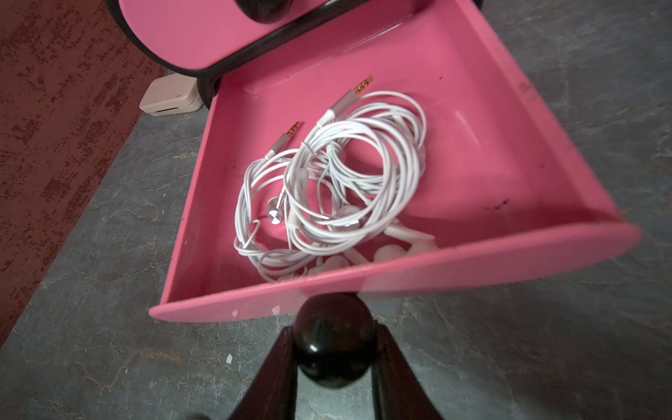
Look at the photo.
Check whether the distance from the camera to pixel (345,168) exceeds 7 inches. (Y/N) N.
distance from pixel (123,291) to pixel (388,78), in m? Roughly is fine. Approximately 0.40 meters.
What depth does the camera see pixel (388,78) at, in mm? Roughly 142 millimeters from the viewpoint.
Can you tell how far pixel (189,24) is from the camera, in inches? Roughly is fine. Its depth is about 5 inches.
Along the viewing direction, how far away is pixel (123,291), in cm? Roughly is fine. Close to 31 centimeters.
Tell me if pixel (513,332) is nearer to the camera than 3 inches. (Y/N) N.
